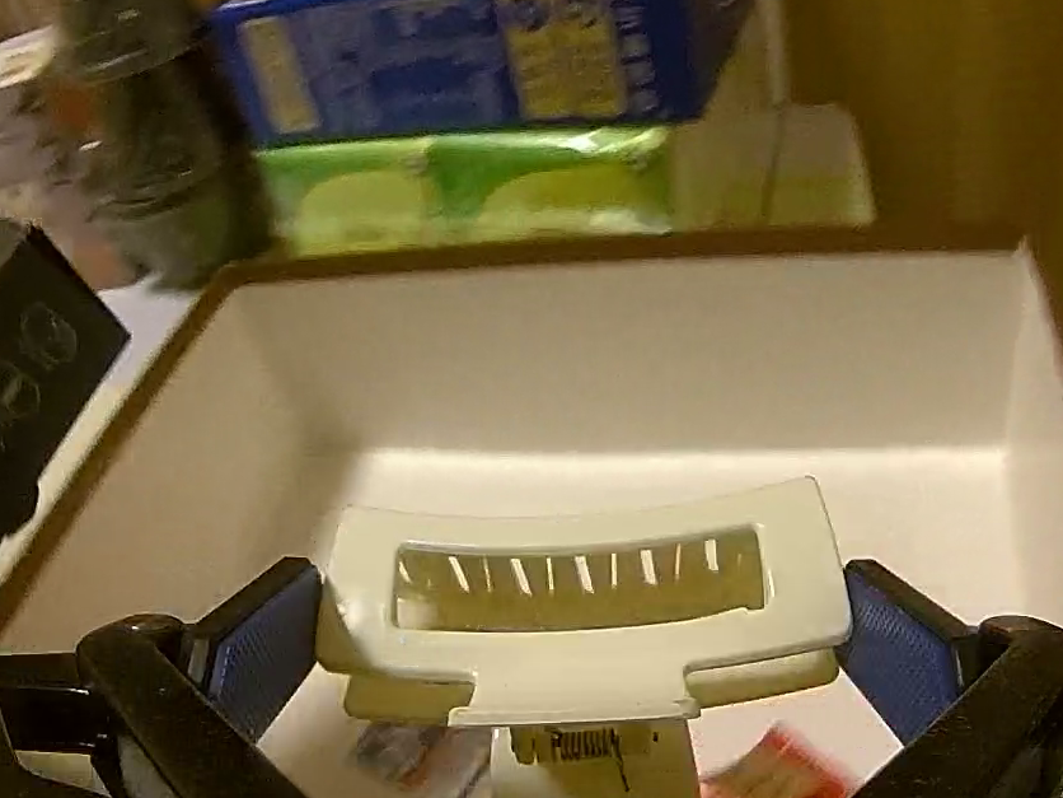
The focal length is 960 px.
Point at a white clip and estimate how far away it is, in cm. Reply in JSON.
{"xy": [581, 609], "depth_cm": 13.6}
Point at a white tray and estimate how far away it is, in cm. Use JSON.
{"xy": [1053, 379], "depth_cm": 29.0}
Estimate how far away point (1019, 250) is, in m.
0.324
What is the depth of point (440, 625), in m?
0.135
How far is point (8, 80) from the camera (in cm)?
56.1
